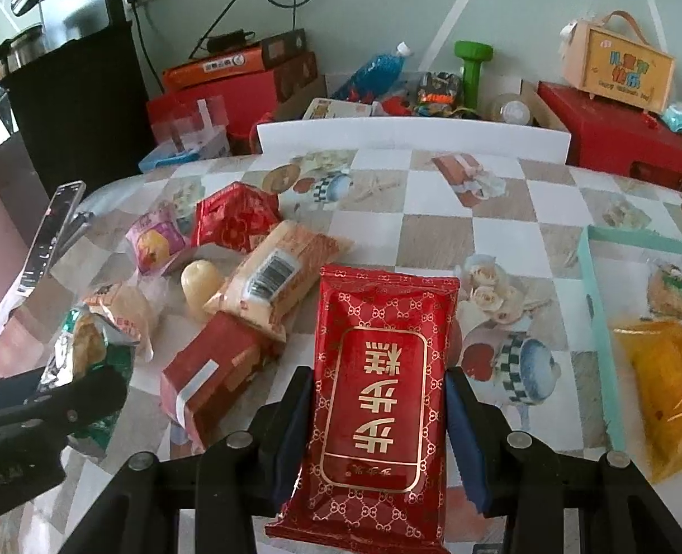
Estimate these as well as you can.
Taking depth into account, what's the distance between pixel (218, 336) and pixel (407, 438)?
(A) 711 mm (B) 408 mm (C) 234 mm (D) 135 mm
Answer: D
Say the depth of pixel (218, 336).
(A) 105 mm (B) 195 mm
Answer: B
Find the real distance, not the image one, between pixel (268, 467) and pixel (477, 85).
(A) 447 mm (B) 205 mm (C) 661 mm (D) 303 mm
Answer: C
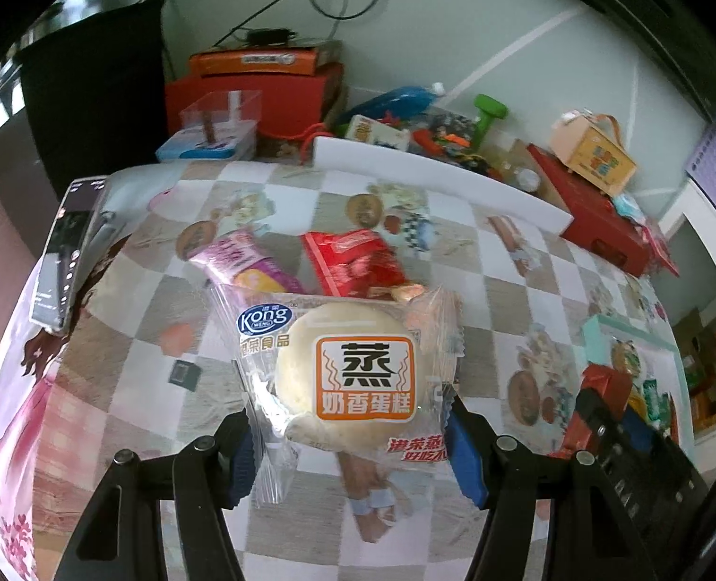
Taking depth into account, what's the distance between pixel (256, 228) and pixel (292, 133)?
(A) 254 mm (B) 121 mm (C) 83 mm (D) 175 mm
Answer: A
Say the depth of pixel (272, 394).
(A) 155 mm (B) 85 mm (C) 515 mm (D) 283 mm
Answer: B
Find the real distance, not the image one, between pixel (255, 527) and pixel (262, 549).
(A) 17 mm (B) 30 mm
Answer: A
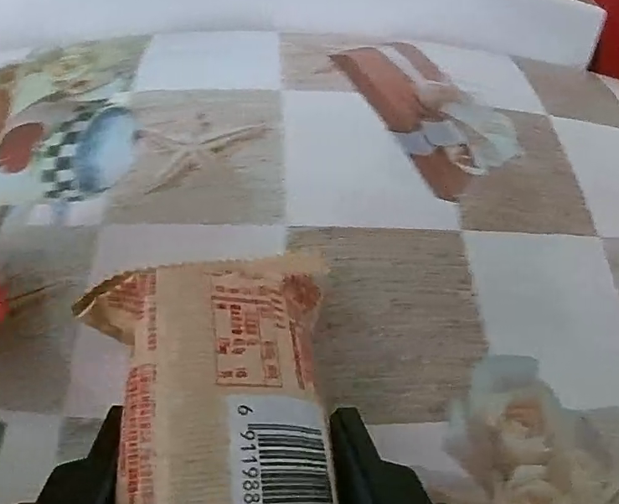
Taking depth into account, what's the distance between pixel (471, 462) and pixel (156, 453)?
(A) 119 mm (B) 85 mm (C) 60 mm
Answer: B
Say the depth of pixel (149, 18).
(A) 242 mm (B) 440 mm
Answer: A
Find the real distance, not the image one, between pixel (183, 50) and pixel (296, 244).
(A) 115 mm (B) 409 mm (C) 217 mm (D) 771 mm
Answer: A
